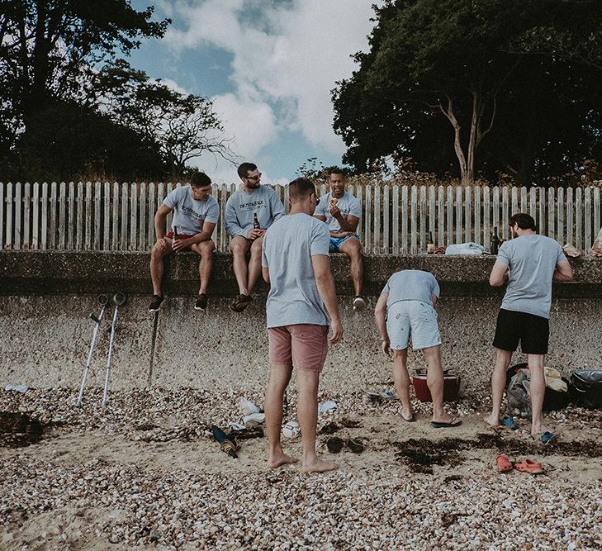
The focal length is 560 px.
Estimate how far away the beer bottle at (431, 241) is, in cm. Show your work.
Endpoints: (430, 231), (430, 254)
Actual span ≈ 30.3 cm
Span in the image = 254 - 231 = 23 px
Distance = focal length × actual span / span in the image = 560 × 30.3 / 23 = 737.7 cm
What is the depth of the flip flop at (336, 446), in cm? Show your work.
Endpoints: (326, 444), (344, 444)
Actual span ≈ 13.9 cm
Span in the image = 344 - 326 = 18 px
Distance = focal length × actual span / span in the image = 560 × 13.9 / 18 = 432.4 cm
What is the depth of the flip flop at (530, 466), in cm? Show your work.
Endpoints: (514, 464), (544, 470)
Actual span ≈ 19.6 cm
Span in the image = √((544 - 514)² + (470 - 464)²) = 31 px
Distance = focal length × actual span / span in the image = 560 × 19.6 / 31 = 354.1 cm
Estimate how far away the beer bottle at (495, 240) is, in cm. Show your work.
Endpoints: (495, 226), (495, 255)
Actual span ≈ 34.3 cm
Span in the image = 255 - 226 = 29 px
Distance = focal length × actual span / span in the image = 560 × 34.3 / 29 = 662.3 cm
